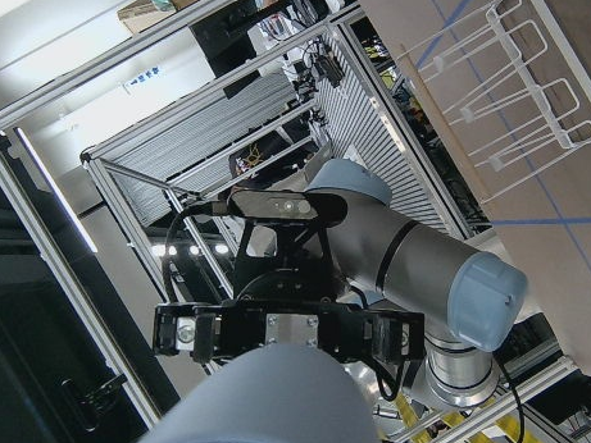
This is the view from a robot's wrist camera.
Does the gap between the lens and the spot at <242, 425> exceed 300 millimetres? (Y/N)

N

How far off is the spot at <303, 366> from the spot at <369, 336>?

203 millimetres

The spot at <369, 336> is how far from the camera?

371 millimetres

